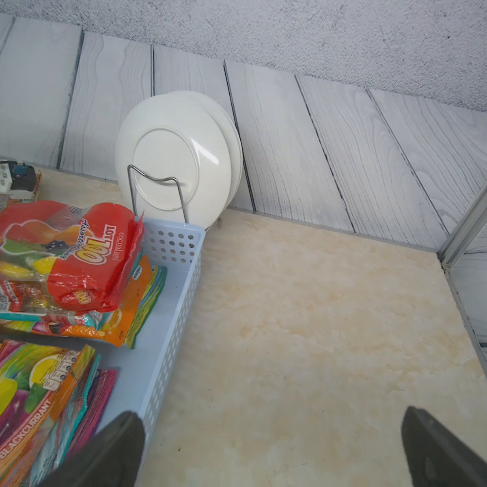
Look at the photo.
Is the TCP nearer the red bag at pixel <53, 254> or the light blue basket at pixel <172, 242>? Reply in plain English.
closer: the red bag
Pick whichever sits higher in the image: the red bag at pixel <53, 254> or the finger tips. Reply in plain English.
The red bag at pixel <53, 254> is higher in the image.
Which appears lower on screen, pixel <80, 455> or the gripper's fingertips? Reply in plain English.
Pixel <80, 455> is lower in the picture.
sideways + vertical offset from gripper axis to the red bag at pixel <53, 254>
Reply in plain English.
Go 227 mm left and 32 mm down.
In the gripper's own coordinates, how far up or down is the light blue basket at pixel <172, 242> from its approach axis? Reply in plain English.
It's 69 mm down.
